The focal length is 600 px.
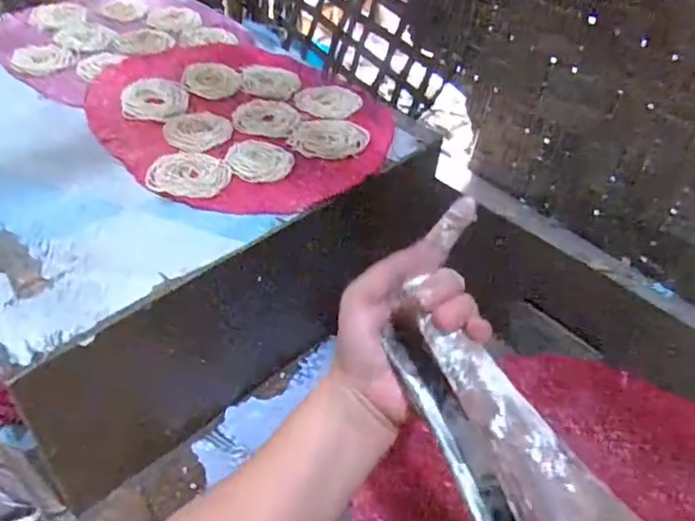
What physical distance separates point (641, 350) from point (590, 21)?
394 mm

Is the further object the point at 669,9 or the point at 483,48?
the point at 483,48

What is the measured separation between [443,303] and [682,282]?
0.578 meters

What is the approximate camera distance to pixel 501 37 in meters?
0.808

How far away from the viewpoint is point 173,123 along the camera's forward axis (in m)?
0.685

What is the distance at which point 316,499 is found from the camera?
33.9 cm

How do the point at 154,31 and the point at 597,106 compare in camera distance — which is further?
the point at 154,31

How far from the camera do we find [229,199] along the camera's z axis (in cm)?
60.6

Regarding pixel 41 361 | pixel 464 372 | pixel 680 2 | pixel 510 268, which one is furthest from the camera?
pixel 510 268

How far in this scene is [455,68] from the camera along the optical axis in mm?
867

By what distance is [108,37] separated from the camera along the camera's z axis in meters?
0.825

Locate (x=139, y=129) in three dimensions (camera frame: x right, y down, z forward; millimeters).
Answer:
(-232, -146, 670)

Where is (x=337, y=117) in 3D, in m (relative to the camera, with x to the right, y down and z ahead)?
(-0.013, -0.173, 0.726)

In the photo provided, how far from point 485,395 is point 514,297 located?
1.542 ft

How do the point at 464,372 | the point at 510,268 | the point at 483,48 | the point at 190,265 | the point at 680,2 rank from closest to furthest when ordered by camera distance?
the point at 464,372 < the point at 190,265 < the point at 680,2 < the point at 510,268 < the point at 483,48

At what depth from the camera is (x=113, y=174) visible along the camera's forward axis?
608 millimetres

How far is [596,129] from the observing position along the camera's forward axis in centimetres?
76.8

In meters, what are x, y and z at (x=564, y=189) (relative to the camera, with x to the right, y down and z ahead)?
(0.304, -0.100, 0.842)

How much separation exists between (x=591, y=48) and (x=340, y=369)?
1.903 feet

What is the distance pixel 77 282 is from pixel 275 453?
26.8 cm

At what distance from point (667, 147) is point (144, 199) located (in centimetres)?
59.6

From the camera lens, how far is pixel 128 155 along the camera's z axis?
631mm

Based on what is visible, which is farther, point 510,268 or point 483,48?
point 483,48
